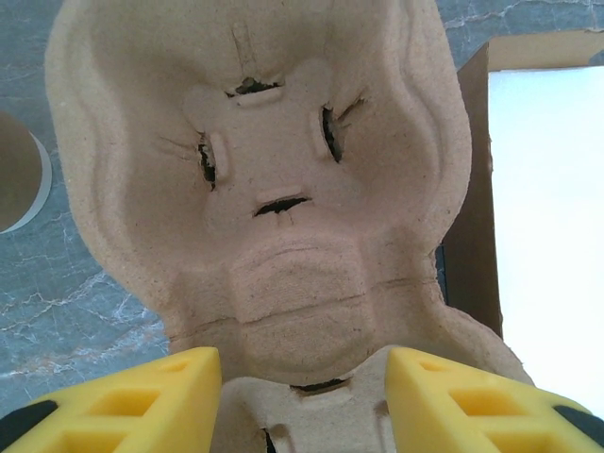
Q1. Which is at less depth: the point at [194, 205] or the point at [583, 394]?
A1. The point at [194, 205]

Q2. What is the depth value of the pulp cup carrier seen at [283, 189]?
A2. About 13.3 centimeters

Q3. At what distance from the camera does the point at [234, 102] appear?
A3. About 13.9 centimeters

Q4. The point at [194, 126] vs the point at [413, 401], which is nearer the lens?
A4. The point at [413, 401]

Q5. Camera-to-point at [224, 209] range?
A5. About 13.3 centimeters

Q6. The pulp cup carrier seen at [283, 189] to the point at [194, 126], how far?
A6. About 3.9 centimeters

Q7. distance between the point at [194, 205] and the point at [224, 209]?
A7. About 1.1 centimeters

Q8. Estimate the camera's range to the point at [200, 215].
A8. About 12.9 centimeters

